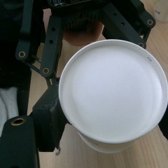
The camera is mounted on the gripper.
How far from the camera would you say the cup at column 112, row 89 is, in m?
0.077m.
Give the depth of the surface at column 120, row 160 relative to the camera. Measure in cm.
18.6cm.
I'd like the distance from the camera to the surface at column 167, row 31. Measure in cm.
27.0cm.
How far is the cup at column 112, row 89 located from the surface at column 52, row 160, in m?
0.186m.
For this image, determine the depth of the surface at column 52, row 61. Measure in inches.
4.9in.
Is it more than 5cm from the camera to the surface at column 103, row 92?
Yes.
